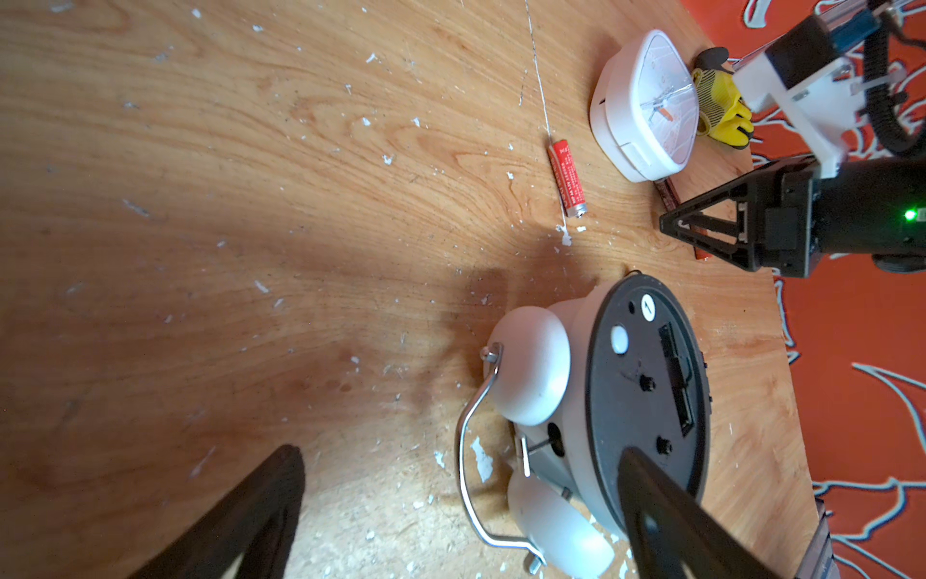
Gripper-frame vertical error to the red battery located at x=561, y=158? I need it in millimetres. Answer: Up 58mm.
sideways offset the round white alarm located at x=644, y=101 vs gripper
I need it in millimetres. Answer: Right 137mm.
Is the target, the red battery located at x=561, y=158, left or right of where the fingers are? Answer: Right.
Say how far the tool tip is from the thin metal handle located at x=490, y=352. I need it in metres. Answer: Approximately 0.050m.
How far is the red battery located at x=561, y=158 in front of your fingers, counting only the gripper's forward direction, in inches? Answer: Approximately 6.5in.
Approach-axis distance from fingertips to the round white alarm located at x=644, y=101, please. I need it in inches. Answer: Approximately 8.8in.
